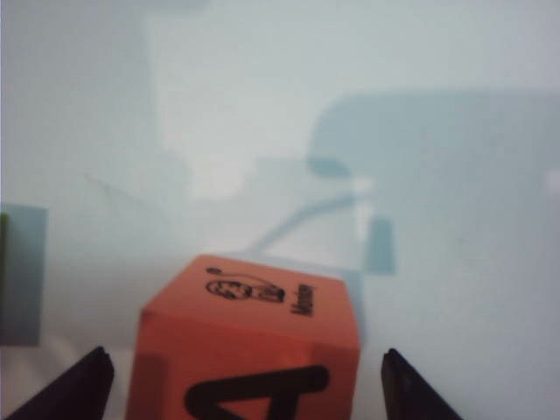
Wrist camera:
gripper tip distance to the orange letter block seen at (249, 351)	1.5 cm.
